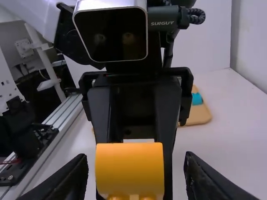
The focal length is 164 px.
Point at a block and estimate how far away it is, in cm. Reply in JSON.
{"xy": [130, 168], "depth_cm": 7.4}
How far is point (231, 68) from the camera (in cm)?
78.9
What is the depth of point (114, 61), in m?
0.115
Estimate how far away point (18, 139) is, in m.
0.399
